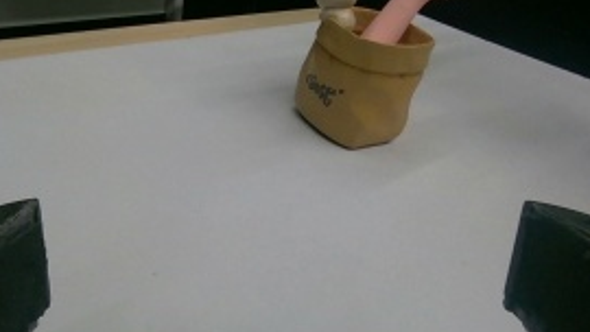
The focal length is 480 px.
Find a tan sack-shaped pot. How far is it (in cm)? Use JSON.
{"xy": [361, 75], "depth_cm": 30.3}
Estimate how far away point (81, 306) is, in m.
0.198
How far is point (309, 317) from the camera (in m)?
0.211
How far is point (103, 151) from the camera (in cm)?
29.0
